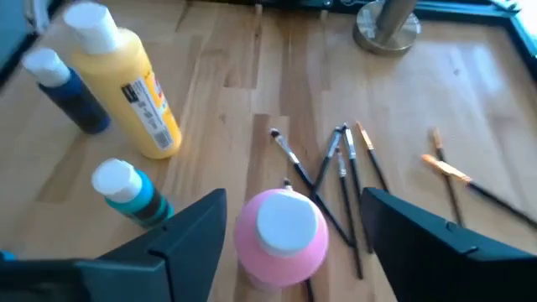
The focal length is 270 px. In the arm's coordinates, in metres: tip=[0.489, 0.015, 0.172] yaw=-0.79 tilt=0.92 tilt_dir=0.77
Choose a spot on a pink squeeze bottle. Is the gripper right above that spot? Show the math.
Pink squeeze bottle: at (281, 231)
Spot straight below the gripper: (297, 209)
Offset right in the picture ≈ -0.008 m
Offset up in the picture ≈ -0.009 m
Picture right, in the arm's axes = (cos(yaw), sin(yaw)) = (cos(-0.79), sin(-0.79)) = (0.704, -0.710)
Picture up, in the arm's axes = (-sin(yaw), cos(yaw)) = (0.710, 0.704)
Move = offset right · picture right + offset up · picture up = -0.008 · (0.704, -0.710) + (-0.009) · (0.710, 0.704) = (-0.012, -0.001) m
New position = tip + move = (0.489, 0.015) + (-0.012, -0.001) = (0.477, 0.014) m
Length of the move = √((-0.012)² + (-0.001)²) = 0.012 m
Lined up (within 0.02 m)? 0.012 < 0.02, so yes
